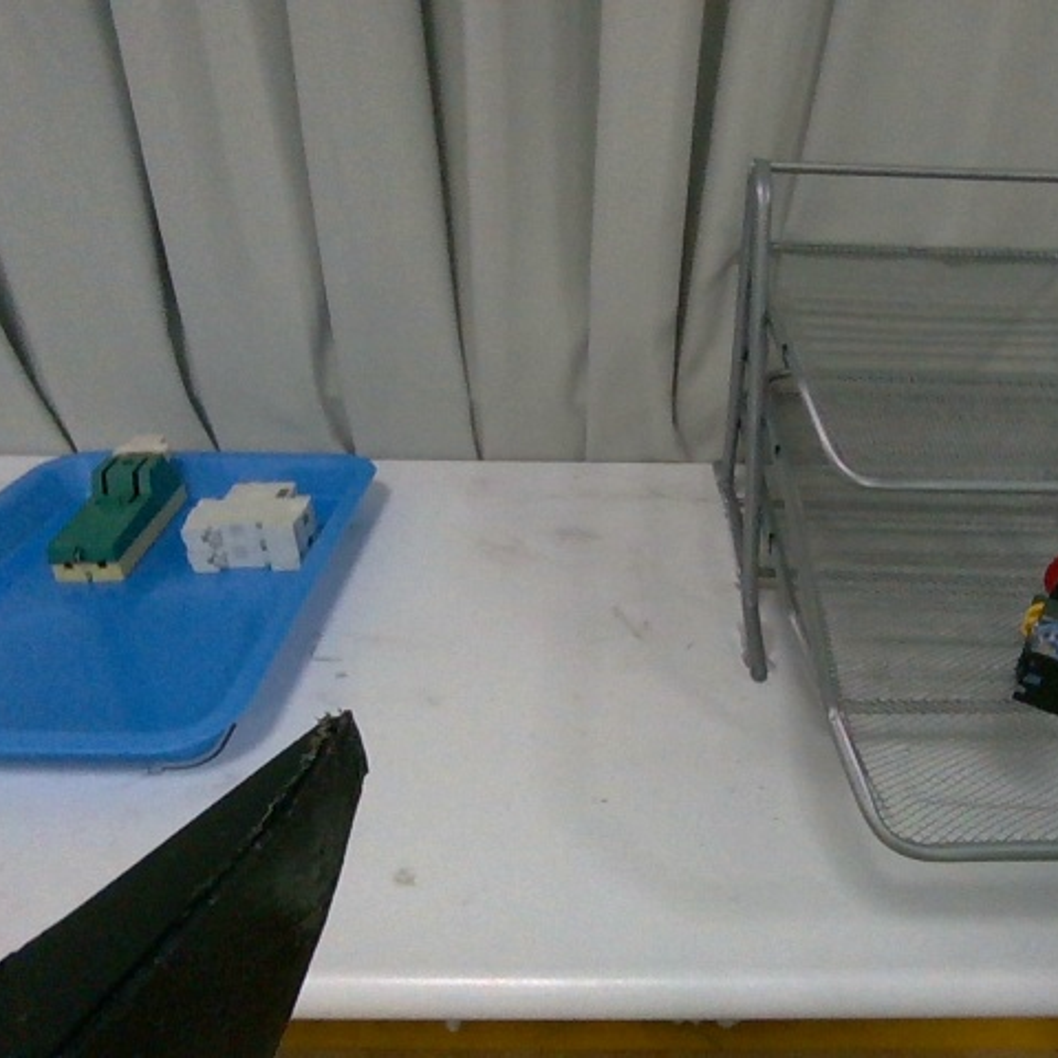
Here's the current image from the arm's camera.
Judging by the image, how wide do you think the white block at 247,527 is?
8.2 centimeters
Tell me the distance from the camera to the green terminal block at 115,514.
59.5 centimeters
How far away does the white block at 247,527 sit from the point where this was shot?
56.9 centimeters
